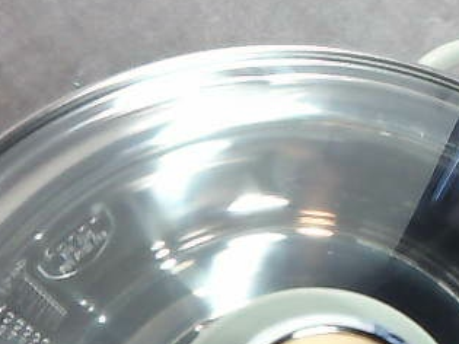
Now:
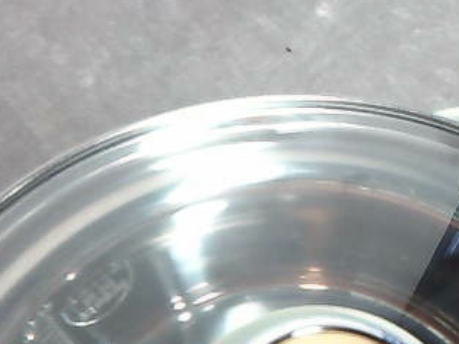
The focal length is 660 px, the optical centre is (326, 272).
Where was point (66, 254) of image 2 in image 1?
[40, 209]
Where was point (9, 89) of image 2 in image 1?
out of view
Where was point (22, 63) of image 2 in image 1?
out of view
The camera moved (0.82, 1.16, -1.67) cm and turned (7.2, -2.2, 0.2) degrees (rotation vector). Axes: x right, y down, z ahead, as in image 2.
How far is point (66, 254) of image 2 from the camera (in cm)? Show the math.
Match in image 1: (40, 209)
Lens distortion: small
Corrected for the turn = (40, 209) rotated by (-7.2, 2.2, -0.2) degrees = (71, 293)
Parallax in y = 293 - 254 = 39 px
Pixels from centre = 293 - 272 = 21 px
Depth = (focal length * move down - pixels from centre * move ahead) / parallax = (660 * 1.16 - 21 * (-1.67)) / 39 = (765.6 - (-35.07)) / 39 = 800.67 / 39 = 20.5 cm
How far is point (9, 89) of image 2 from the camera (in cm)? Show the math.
Match in image 1: out of view, so can't triangulate
Depth ~ 39.2 cm
